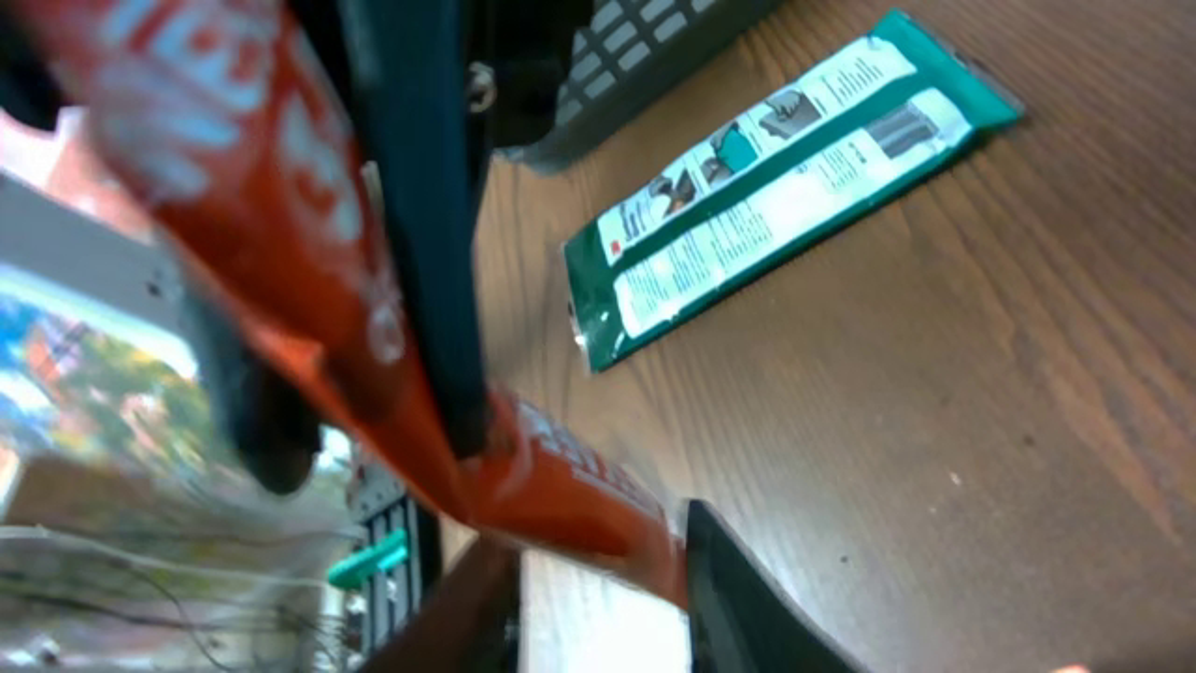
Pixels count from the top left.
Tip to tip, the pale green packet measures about 11.9 in.
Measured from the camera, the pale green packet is 15.0 in away.
